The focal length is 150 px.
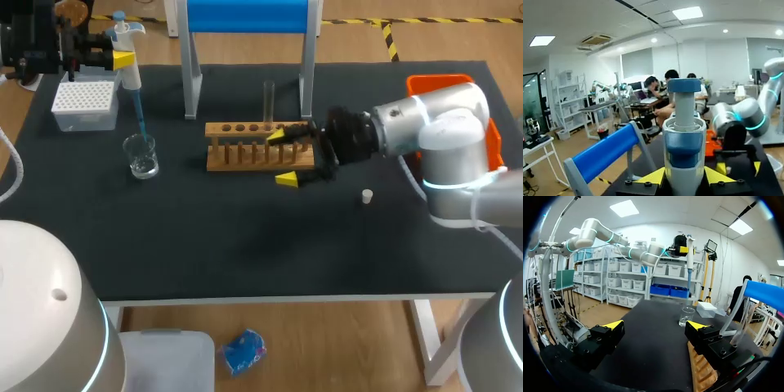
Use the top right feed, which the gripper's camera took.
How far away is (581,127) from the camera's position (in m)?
4.38

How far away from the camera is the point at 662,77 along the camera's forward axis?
5789 millimetres

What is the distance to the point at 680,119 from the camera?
0.268ft

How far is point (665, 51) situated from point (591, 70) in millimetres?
2930

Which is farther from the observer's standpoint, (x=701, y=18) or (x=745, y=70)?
(x=745, y=70)

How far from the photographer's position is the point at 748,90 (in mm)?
4209

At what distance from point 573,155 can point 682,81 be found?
125.02 inches

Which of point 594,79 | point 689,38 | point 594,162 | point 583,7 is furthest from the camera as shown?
point 594,79

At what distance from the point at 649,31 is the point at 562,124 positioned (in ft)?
12.33

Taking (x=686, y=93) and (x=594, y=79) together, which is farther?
(x=594, y=79)

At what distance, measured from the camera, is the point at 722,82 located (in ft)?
16.20

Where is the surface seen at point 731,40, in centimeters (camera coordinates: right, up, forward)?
(271.1, 220.5, 457.0)

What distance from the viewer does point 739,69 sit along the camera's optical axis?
15.205 ft

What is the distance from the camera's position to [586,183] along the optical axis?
0.28 meters

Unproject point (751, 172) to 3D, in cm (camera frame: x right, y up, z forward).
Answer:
(39.9, -30.7, 45.9)

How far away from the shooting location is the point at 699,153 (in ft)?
0.25

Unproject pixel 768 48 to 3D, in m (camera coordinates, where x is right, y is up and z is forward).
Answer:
(1.848, 0.909, 1.829)

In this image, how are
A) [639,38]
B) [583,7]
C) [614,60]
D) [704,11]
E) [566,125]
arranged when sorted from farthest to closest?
[614,60] → [639,38] → [566,125] → [704,11] → [583,7]

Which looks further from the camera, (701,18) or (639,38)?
(639,38)

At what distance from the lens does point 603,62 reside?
580.5cm

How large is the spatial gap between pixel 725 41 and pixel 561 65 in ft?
18.74

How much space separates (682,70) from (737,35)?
246.3 centimetres

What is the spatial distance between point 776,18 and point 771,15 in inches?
11.08
